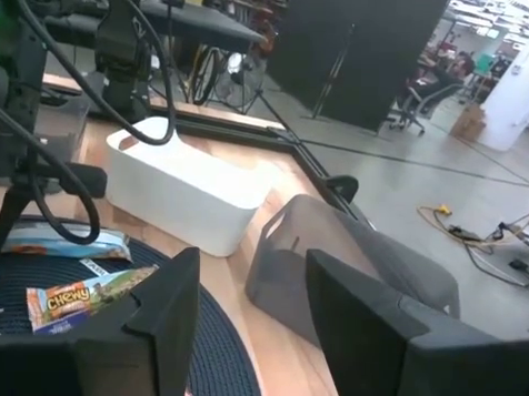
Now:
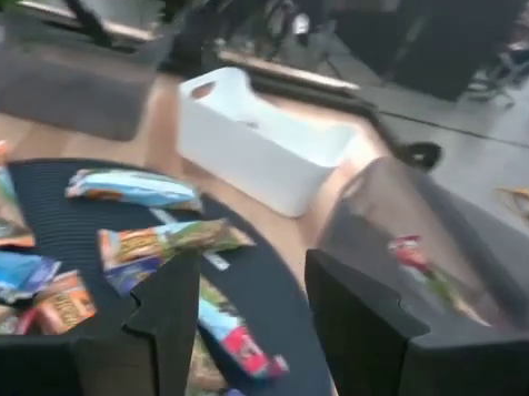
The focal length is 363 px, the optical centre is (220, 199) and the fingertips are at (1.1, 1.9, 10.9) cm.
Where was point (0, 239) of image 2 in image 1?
out of view
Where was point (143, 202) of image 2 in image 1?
[69, 254]
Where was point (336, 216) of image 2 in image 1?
[260, 254]
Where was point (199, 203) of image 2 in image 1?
[126, 250]
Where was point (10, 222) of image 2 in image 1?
out of view
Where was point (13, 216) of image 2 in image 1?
out of view
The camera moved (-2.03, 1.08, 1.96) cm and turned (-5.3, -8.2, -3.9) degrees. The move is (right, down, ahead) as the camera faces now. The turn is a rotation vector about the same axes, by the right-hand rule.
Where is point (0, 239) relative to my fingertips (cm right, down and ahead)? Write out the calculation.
Match in image 1: out of view, so can't triangulate
Estimated depth ≈ 27.3 cm
Right of the camera ≈ -16.7 cm
Down from the camera ≈ 3.0 cm
Offset = (right, down, depth) − fingertips = (-16.7, 3.0, 27.3) − (1.1, 1.9, 10.9) = (-17.8, 1.1, 16.4) cm
Would closing now pinch that exact spot? no
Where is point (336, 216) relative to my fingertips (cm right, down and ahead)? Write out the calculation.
Match in image 1: (260, 254)
Lens distortion: small
Without the rotation = (260, 254) rotated by (5.3, 8.2, 3.9) degrees = (310, 225)
Shift in x = 310 − 336 = -26 px
Pixels from centre = 310 − 220 = 90 px
Depth = (focal length × move right − pixels from centre × move ahead) ÷ shift = (363 × (-2.03) − 90 × 1.96) ÷ (-26) = (-736.89 − 176.4) ÷ (-26) = -913.29 ÷ (-26) = 35.1 cm
Right of the camera = (x − centre x) × depth ÷ focal length = (336 − 220) × 35.1 ÷ 363 = 11.2 cm
Down from the camera = (y − centre y) × depth ÷ focal length = (216 − 199) × 35.1 ÷ 363 = 1.6 cm
Offset = (right, down, depth) − fingertips = (11.2, 1.6, 35.1) − (1.1, 1.9, 10.9) = (10.1, -0.3, 24.2) cm
Would closing now pinch that exact spot? no
